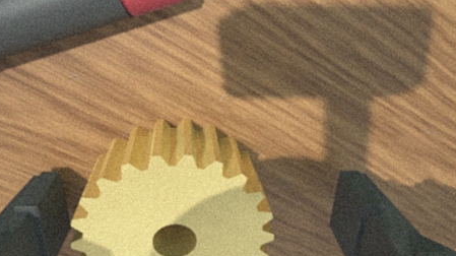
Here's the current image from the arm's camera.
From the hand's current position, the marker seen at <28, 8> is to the left.
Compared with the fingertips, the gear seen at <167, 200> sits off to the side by 9 mm to the left.
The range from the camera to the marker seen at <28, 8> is 72 mm.
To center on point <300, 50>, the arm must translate right.
